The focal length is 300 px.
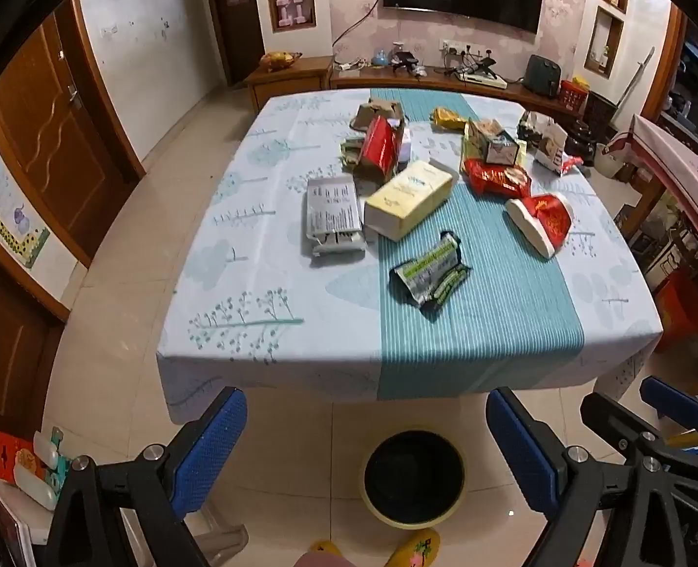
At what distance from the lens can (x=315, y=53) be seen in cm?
154.6

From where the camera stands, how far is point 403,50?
155.9 centimetres

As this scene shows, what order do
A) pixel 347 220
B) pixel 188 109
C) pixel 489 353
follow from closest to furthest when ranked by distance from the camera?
1. pixel 489 353
2. pixel 347 220
3. pixel 188 109

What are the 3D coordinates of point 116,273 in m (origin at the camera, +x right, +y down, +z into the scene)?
(-1.224, -0.079, 1.239)

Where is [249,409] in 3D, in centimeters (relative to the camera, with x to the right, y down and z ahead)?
(-31.7, 38.9, 85.3)

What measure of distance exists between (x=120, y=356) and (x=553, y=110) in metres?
2.800

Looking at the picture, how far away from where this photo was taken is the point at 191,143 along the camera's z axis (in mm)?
1943

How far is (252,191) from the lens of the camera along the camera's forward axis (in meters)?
0.406

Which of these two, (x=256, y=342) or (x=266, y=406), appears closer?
(x=256, y=342)

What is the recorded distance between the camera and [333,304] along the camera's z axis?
0.959ft

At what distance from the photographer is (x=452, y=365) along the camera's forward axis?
26.6 centimetres

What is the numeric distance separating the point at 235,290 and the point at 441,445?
56.8 centimetres

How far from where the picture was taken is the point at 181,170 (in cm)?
171.0

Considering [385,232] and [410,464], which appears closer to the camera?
[385,232]

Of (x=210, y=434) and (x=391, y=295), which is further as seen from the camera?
(x=391, y=295)

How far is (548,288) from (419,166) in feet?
0.703

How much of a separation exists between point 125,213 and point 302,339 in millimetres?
1973

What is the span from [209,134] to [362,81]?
50.13 inches

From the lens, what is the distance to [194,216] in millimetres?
1408

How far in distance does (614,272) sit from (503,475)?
27.50 inches

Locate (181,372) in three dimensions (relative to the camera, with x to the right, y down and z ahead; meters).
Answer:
(-0.186, 0.094, 0.285)

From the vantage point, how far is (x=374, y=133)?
0.356 m

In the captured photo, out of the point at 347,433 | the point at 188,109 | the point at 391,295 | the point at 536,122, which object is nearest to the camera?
the point at 391,295
